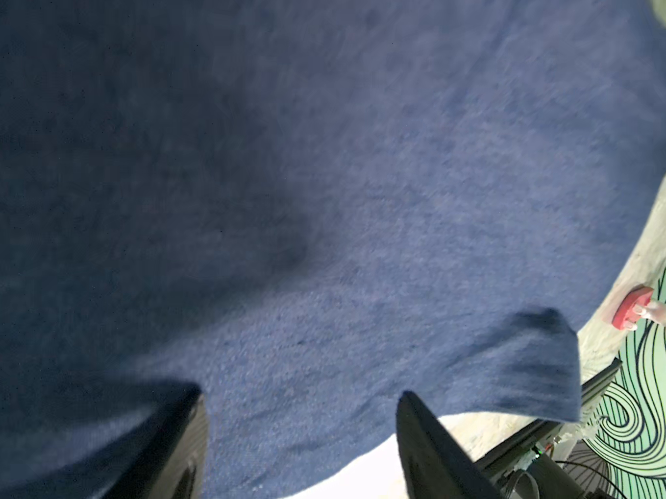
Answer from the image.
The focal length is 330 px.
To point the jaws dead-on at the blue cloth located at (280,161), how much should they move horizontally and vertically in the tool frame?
0.4 centimeters left, then 6.3 centimeters up.
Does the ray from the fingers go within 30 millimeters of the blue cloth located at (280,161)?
No.
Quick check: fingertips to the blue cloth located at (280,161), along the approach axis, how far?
1.6 centimeters.
